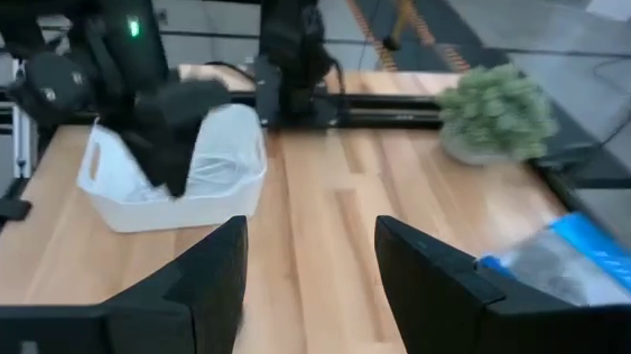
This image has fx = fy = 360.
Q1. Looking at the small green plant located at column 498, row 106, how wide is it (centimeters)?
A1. 14.5 cm

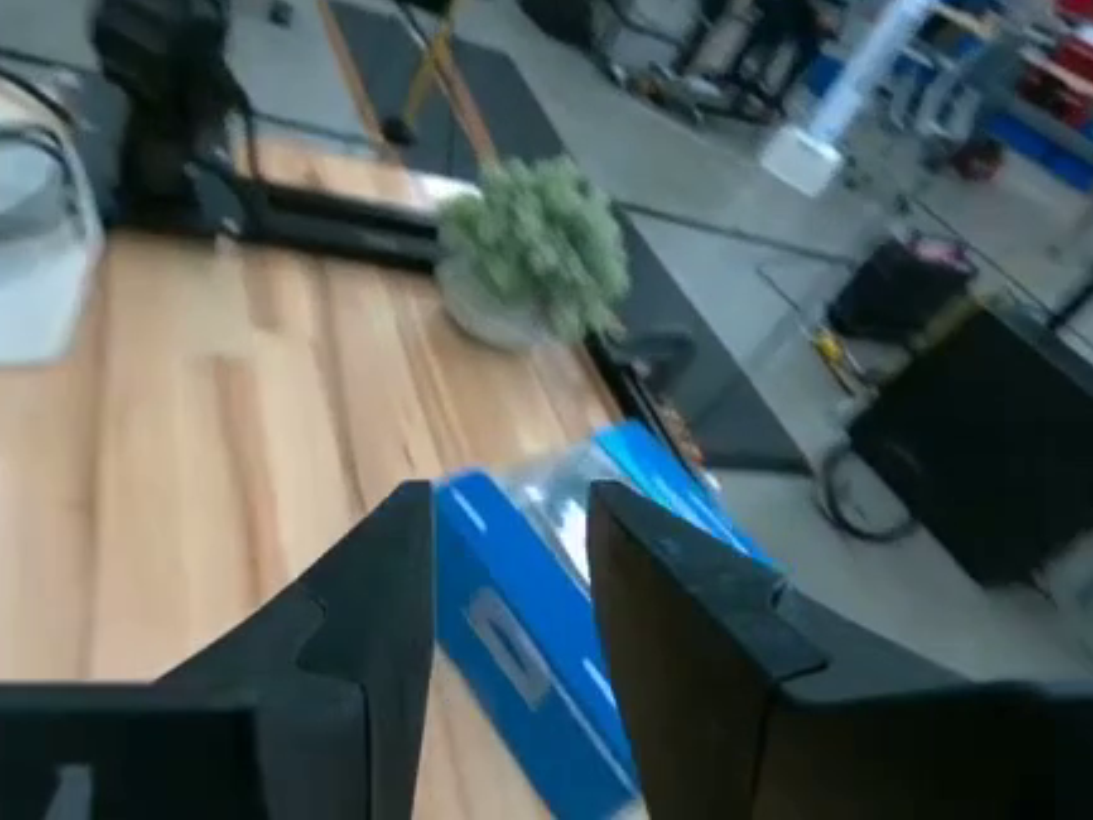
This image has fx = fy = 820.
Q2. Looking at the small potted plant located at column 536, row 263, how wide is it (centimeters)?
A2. 13.5 cm

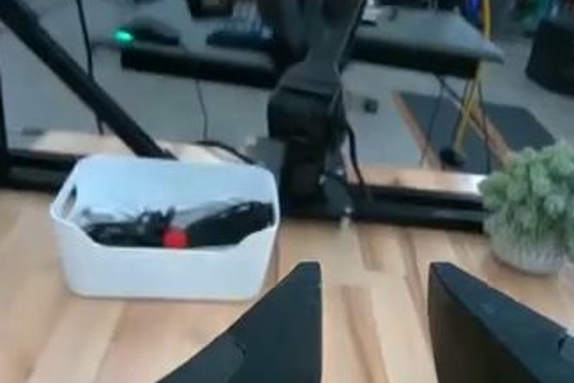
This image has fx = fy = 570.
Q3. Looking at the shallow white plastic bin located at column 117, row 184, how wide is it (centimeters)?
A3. 18.5 cm

